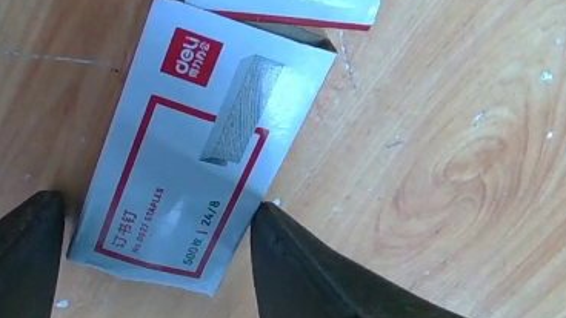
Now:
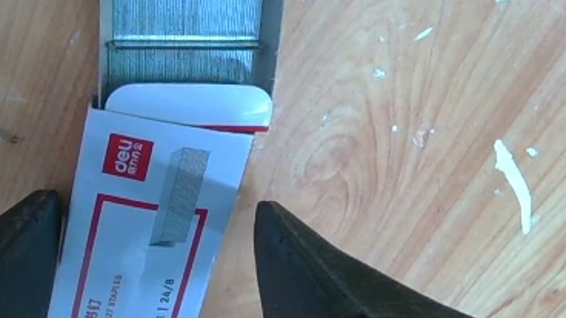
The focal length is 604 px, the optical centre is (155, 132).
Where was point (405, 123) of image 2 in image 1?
[562, 131]
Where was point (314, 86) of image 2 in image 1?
[473, 84]
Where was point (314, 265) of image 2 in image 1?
on the gripper
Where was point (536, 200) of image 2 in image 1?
out of view
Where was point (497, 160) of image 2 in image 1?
out of view
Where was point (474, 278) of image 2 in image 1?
out of view
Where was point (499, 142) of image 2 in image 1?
out of view
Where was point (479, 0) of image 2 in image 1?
out of view
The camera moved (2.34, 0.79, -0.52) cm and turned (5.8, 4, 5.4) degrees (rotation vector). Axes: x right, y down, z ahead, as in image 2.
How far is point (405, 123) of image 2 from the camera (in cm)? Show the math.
Same point in image 1: (562, 131)
Lens distortion: too large to triangulate
Depth ~ 15.5 cm
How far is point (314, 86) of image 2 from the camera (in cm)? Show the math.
Same point in image 1: (473, 84)
Lens distortion: small
Corrected for the turn = (473, 84) rotated by (-5.8, -4, -5.4) degrees = (417, 119)
Disparity in x = 417 - 314 = 103 px
Pixels from centre = 417 - 155 = 262 px
Depth = (focal length * move right - pixels from centre * move ahead) / disparity = (604 * 2.34 - 262 * (-0.52)) / 103 = (1413.36 - (-136.24)) / 103 = 1549.6 / 103 = 15.0 cm
